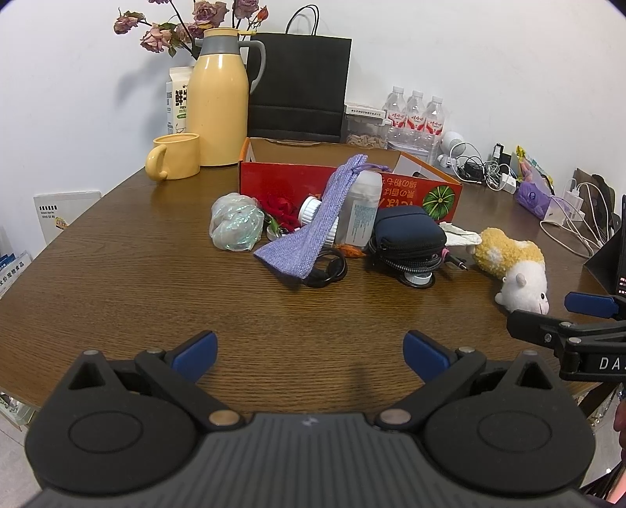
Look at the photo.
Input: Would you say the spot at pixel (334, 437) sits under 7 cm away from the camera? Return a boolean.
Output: True
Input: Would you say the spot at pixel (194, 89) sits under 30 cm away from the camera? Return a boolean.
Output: False
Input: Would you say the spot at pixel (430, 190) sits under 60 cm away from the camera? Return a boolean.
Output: True
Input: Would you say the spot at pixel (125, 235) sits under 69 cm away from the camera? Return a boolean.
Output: True
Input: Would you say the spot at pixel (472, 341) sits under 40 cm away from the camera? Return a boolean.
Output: True
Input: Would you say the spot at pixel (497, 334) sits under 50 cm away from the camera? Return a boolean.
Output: True
